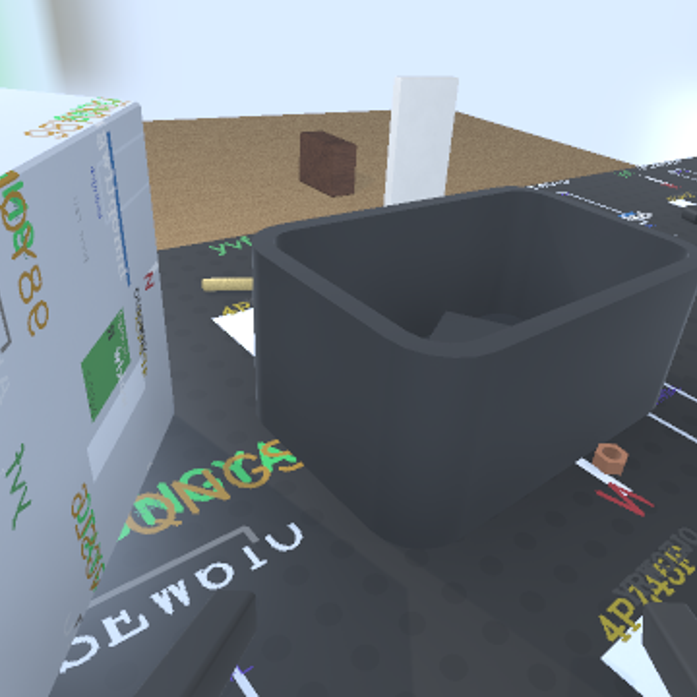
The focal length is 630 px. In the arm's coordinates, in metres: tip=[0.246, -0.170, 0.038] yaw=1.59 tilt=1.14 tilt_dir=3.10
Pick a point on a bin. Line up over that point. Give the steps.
Bin: at (473, 403)
Spot straight below the gripper: (440, 648)
Gap right in the picture: about 0.002 m
Gap up in the picture: about 0.031 m
Picture right, in the arm's axes = (cos(yaw), sin(yaw)) = (cos(1.59), sin(1.59)) = (-0.019, 1.000)
Picture up, in the arm's axes = (-sin(yaw), cos(yaw)) = (-1.000, -0.019)
Move = gap right * picture right + gap up * picture up = 0.002 * (-0.019, 1.000) + 0.031 * (-1.000, -0.019) = (-0.031, 0.001) m
New position = tip + move = (0.246, -0.170) + (-0.031, 0.001) = (0.215, -0.169) m
Length of the move = sqrt((-0.031)^2 + 0.001^2) = 0.031 m
Lined up before the move (within 0.02 m)? 0.031 >= 0.02, so no
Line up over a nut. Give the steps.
Nut: at (610, 459)
Spot straight below the gripper: (440, 648)
Gap right in the picture: about 0.053 m
Gap up in the picture: about 0.069 m
Picture right, in the arm's axes = (cos(yaw), sin(yaw)) = (cos(1.59), sin(1.59)) = (-0.019, 1.000)
Picture up, in the arm's axes = (-sin(yaw), cos(yaw)) = (-1.000, -0.019)
Move = gap right * picture right + gap up * picture up = 0.053 * (-0.019, 1.000) + 0.069 * (-1.000, -0.019) = (-0.070, 0.052) m
New position = tip + move = (0.246, -0.170) + (-0.070, 0.052) = (0.176, -0.118) m
Length of the move = sqrt((-0.070)^2 + 0.052^2) = 0.087 m
Lined up before the move (within 0.02 m)? 0.087 >= 0.02, so no
